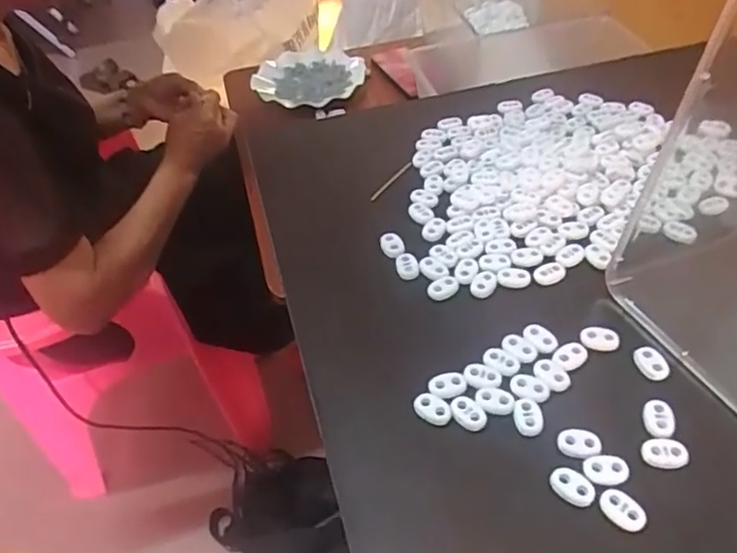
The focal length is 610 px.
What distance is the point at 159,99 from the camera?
0.936 meters

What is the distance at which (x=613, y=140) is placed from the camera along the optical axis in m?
0.510

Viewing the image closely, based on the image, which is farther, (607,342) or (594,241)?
(594,241)

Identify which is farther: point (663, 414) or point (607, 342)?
point (607, 342)

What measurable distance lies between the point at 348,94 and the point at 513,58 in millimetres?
295

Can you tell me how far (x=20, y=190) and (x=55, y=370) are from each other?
0.339 m

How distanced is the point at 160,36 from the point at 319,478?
1.067 metres

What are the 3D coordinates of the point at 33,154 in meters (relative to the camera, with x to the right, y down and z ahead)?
(-0.373, -0.136, 0.681)

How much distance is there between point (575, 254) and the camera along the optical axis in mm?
435

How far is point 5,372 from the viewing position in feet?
3.175

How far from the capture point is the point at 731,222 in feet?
1.432

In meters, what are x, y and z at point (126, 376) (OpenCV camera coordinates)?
(-0.384, 0.159, 0.976)

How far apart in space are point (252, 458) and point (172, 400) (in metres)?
0.194

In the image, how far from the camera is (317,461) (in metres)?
1.119

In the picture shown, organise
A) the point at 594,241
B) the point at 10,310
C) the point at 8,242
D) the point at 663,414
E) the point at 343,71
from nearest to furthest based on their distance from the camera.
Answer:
1. the point at 663,414
2. the point at 594,241
3. the point at 8,242
4. the point at 10,310
5. the point at 343,71

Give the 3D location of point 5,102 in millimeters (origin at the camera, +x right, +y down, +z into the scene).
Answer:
(-385, -184, 650)

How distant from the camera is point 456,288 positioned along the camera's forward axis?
1.384 ft

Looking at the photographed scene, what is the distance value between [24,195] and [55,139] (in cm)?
9.4

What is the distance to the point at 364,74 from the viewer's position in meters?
1.100

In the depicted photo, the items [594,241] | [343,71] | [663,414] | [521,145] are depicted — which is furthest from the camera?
[343,71]

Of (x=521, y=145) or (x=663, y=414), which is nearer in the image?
(x=663, y=414)

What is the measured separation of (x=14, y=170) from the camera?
2.243ft

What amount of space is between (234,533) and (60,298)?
0.567 m
